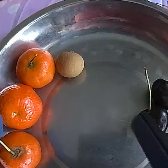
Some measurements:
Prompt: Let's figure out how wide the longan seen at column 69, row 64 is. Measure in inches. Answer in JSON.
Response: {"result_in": 1.0}

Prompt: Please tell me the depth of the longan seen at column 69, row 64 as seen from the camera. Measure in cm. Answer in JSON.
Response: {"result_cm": 16.6}

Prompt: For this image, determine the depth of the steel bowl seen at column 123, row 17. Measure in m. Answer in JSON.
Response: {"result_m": 0.181}

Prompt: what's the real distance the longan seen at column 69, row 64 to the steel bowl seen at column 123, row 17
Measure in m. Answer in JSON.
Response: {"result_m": 0.075}

